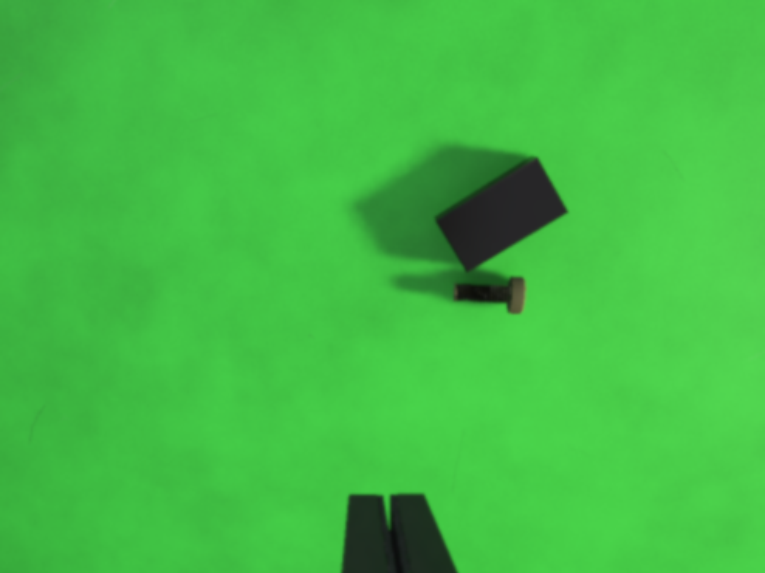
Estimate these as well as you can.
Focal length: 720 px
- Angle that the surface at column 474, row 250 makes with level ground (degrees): 0 deg
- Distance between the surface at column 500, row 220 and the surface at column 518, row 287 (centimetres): 2.7 cm
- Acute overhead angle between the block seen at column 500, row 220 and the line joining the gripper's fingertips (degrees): 32 deg
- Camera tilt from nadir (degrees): 13 deg
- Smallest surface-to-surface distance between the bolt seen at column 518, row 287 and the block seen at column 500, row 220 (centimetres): 0.5 cm
